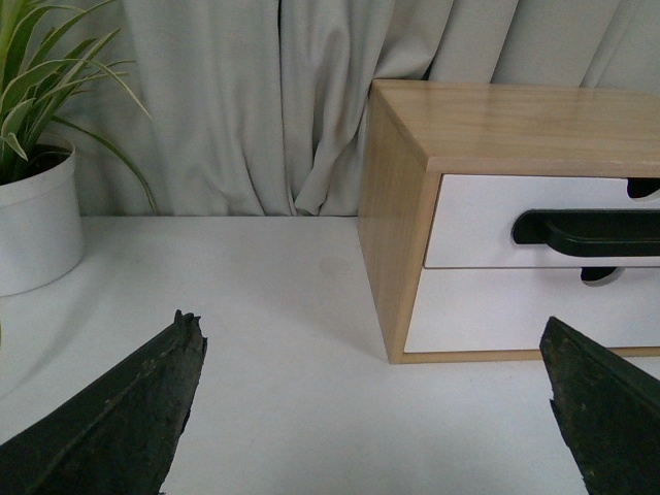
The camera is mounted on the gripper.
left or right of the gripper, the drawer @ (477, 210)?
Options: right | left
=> right
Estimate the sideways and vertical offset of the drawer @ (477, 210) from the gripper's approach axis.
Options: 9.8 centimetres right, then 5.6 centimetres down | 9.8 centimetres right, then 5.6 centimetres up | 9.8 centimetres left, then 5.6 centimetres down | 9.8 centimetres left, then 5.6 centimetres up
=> 9.8 centimetres right, then 5.6 centimetres down
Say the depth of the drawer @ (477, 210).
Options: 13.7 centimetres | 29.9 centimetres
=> 29.9 centimetres
